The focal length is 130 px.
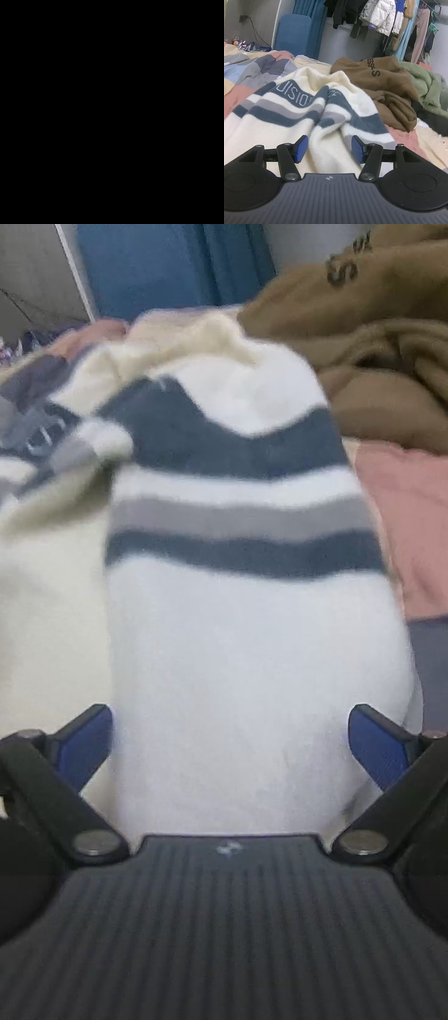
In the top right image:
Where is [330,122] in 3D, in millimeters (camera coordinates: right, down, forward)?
(-12, 20, 266)

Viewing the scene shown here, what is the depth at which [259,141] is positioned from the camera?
22.6cm

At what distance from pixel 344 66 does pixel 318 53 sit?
6.107ft

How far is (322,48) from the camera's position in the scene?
2412 millimetres

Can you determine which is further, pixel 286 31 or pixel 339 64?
pixel 286 31

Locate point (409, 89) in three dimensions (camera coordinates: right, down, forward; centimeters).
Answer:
(35.9, -10.4, 55.0)

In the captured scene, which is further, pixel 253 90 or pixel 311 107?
pixel 253 90

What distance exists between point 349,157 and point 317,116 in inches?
4.73

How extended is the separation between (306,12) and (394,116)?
95.84 inches

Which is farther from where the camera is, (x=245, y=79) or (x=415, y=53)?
(x=415, y=53)

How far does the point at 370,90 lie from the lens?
554 mm

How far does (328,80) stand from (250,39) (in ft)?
5.408

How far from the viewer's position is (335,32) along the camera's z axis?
218.3 centimetres

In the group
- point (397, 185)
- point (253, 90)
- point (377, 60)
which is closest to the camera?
point (397, 185)

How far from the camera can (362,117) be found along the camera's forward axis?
0.411 metres

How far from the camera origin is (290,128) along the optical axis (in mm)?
273

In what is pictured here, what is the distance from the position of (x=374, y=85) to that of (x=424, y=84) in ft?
1.250

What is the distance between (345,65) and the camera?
81.5 centimetres

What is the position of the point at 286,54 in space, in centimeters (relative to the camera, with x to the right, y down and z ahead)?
(-33.6, -39.8, 78.5)

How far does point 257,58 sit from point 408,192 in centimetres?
89.4

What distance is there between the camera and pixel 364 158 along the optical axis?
104 millimetres

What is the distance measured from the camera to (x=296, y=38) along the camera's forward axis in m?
1.388

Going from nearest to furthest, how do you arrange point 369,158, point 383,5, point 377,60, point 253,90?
1. point 369,158
2. point 253,90
3. point 377,60
4. point 383,5
